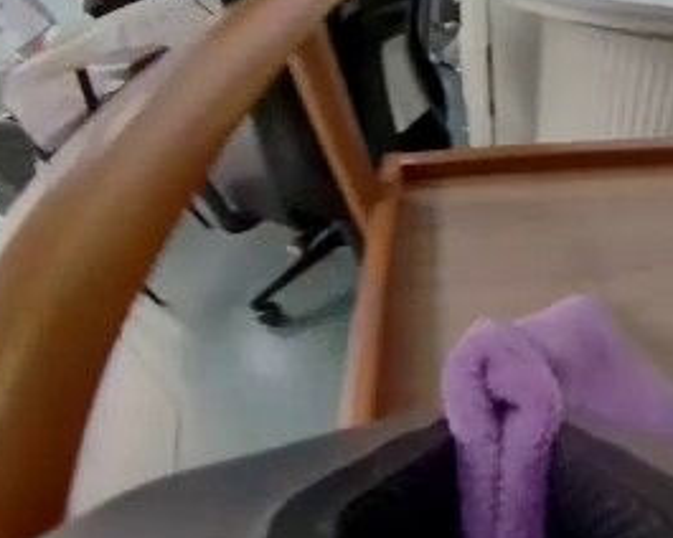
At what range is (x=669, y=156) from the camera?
153 millimetres

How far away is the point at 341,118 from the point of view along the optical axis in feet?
0.546

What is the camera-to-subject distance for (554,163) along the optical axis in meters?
0.181

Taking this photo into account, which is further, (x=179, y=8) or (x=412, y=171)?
(x=179, y=8)

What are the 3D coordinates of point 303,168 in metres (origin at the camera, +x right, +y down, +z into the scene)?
(-0.047, -0.132, 0.521)

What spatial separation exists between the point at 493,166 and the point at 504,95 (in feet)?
2.578

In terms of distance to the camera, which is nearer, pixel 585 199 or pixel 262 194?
pixel 585 199

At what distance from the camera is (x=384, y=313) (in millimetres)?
162

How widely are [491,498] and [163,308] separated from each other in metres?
1.377

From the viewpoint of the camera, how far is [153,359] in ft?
3.972

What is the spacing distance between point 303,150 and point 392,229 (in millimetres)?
355

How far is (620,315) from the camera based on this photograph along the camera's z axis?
0.126m

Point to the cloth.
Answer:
(516, 414)

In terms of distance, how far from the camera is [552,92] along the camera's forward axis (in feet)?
1.154

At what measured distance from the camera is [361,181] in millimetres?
189

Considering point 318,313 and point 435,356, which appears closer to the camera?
point 435,356

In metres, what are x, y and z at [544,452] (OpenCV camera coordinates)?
(0.050, 0.050, 0.085)
